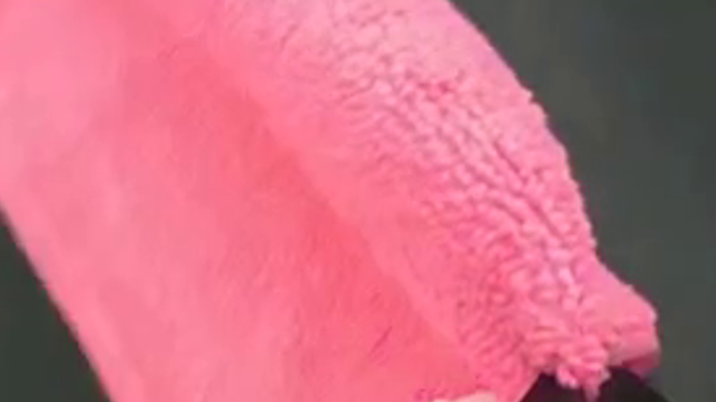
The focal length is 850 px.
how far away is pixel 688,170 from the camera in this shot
It's 17.8 cm away.
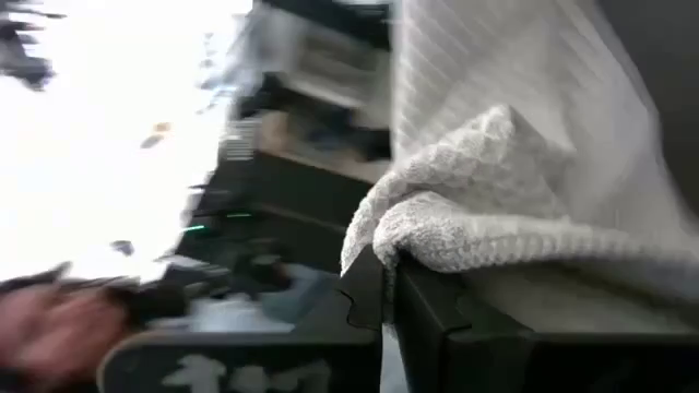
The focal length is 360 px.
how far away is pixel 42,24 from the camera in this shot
It's 216.0 cm away.
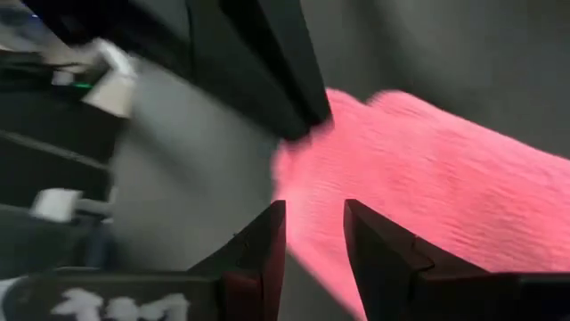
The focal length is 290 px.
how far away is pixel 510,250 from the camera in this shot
It's 11.6 cm away.
